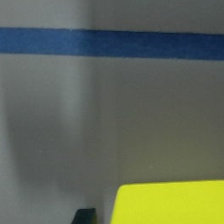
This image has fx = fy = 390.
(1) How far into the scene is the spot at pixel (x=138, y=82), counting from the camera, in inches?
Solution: 6.2in
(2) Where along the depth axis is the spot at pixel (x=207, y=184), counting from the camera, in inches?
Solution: 6.2in
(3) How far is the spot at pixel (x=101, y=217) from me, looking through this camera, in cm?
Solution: 17.8cm
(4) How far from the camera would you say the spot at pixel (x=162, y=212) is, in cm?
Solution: 14.1cm
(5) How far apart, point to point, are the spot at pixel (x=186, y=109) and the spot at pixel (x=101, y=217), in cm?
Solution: 6.2cm
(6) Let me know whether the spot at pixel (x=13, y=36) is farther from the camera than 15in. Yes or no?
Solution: no
